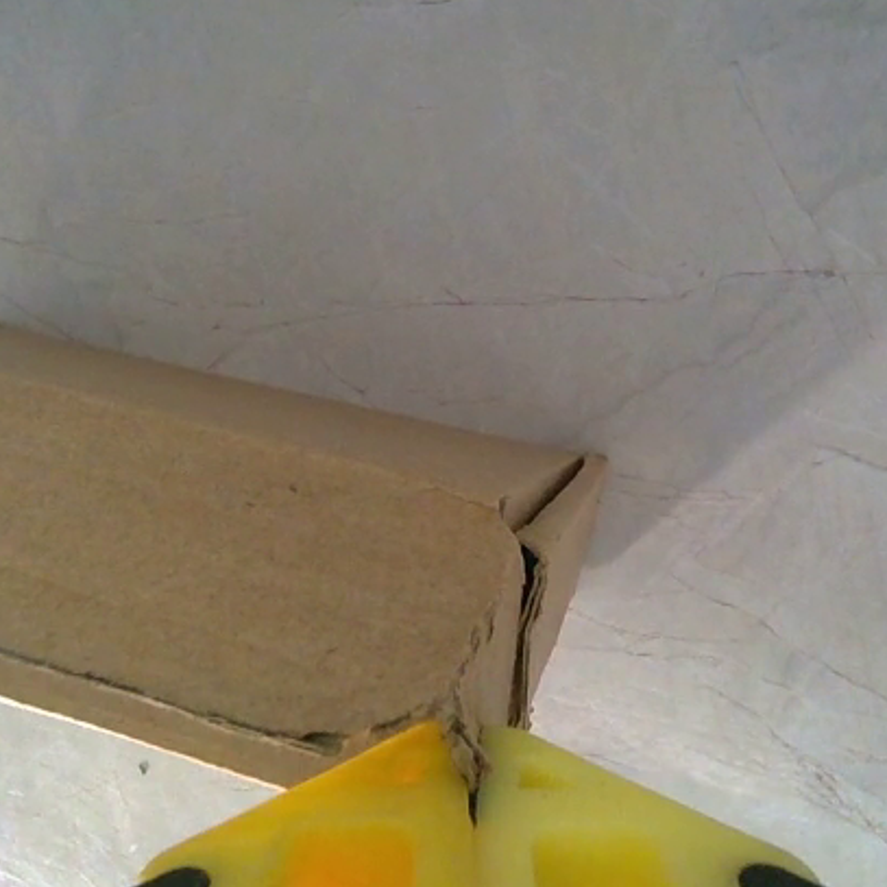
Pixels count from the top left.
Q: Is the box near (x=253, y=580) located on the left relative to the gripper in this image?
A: Yes
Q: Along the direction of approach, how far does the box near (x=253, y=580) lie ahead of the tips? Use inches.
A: 1.3
